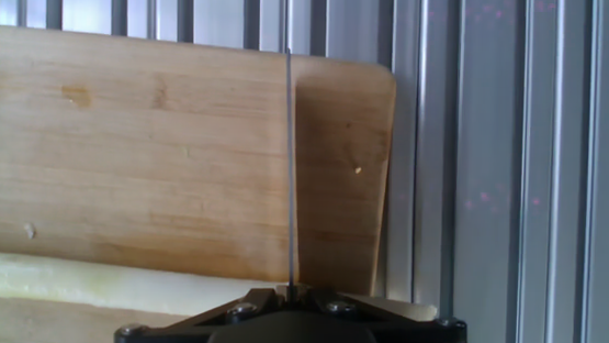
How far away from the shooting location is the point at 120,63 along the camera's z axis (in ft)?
0.917

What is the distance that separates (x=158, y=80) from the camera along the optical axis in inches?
10.99

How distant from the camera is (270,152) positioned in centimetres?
27.9

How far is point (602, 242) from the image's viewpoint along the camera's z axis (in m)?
0.290

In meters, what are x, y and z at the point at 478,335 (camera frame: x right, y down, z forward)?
(0.102, 0.096, 0.294)

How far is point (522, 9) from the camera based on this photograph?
28.5 centimetres

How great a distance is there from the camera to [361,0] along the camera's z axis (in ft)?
0.944

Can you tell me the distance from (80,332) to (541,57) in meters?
0.306

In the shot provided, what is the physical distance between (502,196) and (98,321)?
0.242m

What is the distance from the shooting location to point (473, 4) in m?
0.286

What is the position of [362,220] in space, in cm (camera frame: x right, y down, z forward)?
(3.3, 2.7, 27.9)

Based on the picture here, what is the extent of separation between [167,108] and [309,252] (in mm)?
115

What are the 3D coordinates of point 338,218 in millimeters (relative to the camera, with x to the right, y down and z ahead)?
(19, 26, 280)

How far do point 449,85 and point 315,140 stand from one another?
0.086 m

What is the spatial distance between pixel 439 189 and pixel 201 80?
151mm

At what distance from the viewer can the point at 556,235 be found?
0.290 metres

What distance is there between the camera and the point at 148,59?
0.916ft

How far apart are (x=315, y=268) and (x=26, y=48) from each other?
206mm
